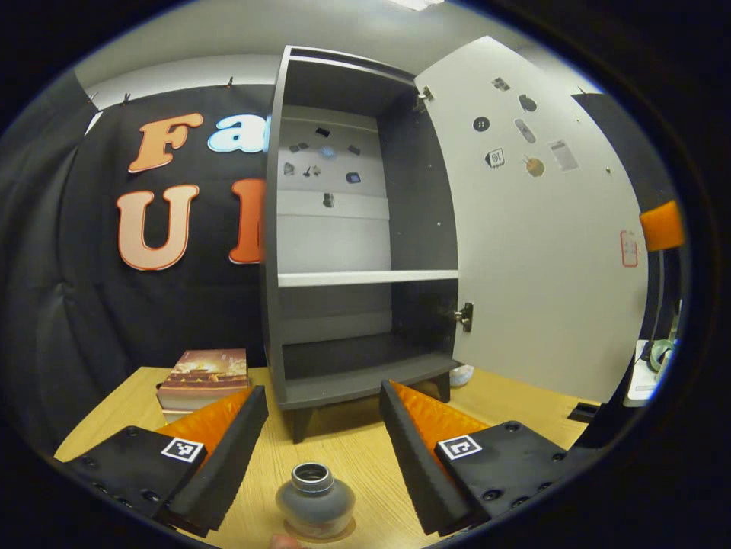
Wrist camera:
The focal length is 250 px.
The camera sees the surface at (442,205) at a depth of 50 cm.
From where the picture was taken, the surface at (470,125) is about 36 cm away.
From the camera's viewpoint, the farther of the surface at (163,160) and the surface at (501,200) is the surface at (163,160).
The estimated depth of the surface at (193,380) from the camera is 33 cm.
In camera coordinates, the surface at (500,281) has a depth of 36 cm.
The camera is separated from the surface at (209,116) by 62 cm.
